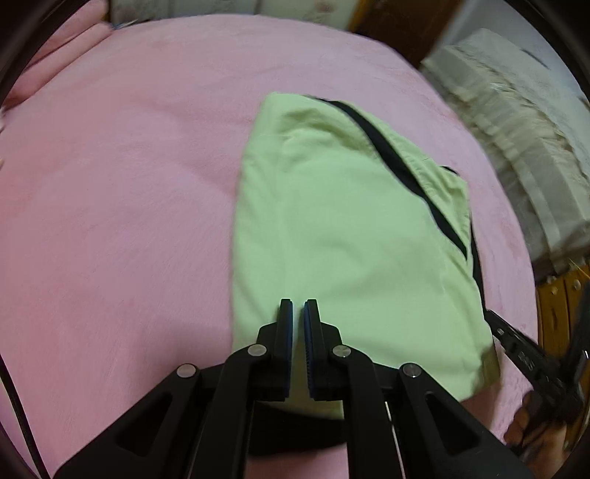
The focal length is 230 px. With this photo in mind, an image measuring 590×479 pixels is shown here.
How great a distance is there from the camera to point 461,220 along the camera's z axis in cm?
22.2

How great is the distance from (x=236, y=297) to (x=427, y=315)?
15.0cm

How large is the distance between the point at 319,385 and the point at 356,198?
14.7 cm

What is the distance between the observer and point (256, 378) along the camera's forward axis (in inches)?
2.71

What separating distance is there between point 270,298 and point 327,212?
7.6cm

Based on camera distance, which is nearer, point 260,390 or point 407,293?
point 260,390

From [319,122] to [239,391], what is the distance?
216 mm

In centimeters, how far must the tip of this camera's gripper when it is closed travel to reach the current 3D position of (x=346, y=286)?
4.2

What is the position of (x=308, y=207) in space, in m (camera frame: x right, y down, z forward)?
(0.011, -0.032, 0.165)

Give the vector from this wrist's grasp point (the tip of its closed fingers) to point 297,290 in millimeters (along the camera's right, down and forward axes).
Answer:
(2, -10, 12)

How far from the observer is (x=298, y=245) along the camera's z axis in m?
0.154

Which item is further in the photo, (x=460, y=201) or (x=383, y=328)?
(x=460, y=201)

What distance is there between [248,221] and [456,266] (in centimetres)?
20.3

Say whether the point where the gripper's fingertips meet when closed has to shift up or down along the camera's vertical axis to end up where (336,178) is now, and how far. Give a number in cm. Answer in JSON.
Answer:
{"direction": "up", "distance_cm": 9.6}

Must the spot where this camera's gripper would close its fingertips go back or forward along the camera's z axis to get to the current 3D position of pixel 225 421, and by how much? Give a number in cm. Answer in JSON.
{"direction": "back", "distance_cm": 8.5}

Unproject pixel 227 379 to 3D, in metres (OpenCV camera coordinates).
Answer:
(-0.021, 0.041, 0.062)

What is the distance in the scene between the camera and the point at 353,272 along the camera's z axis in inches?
6.08

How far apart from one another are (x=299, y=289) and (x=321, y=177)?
9.3 centimetres

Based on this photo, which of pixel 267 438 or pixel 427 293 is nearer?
pixel 267 438

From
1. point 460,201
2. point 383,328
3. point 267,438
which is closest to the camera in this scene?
point 267,438

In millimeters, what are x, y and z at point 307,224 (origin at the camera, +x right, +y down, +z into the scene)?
(10, -19, 161)

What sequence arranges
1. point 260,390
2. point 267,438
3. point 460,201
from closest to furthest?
point 260,390
point 267,438
point 460,201

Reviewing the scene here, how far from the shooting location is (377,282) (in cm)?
15.6

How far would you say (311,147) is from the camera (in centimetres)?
18.4

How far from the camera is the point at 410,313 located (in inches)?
6.14

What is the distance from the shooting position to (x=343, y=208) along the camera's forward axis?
0.561ft

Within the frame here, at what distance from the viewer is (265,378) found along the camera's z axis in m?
0.069
